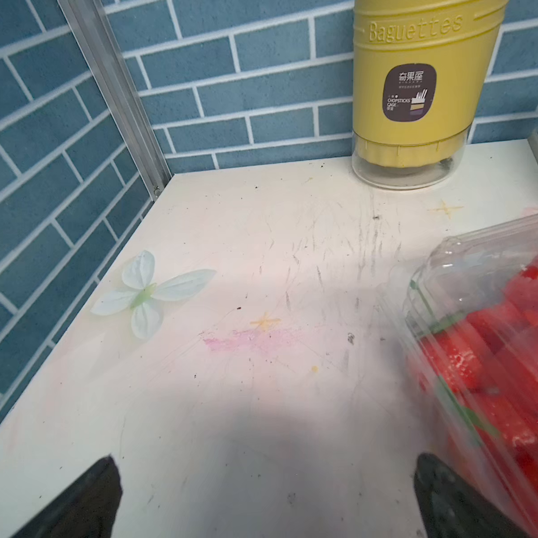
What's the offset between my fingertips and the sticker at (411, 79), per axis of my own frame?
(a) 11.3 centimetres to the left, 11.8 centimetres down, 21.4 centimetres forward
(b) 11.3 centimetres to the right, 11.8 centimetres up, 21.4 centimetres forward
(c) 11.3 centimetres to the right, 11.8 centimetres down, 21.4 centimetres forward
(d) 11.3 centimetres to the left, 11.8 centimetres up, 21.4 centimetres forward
b
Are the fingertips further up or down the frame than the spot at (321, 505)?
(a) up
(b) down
a
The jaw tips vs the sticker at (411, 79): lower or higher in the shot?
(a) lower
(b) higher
a
